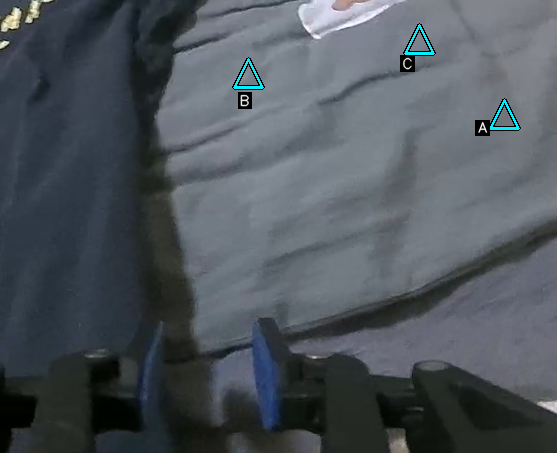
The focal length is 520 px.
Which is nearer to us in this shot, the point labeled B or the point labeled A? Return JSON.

{"answer": "point labeled A"}

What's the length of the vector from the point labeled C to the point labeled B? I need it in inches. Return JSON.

{"answer_in": 3.6}

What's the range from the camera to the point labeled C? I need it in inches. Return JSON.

{"answer_in": 9.7}

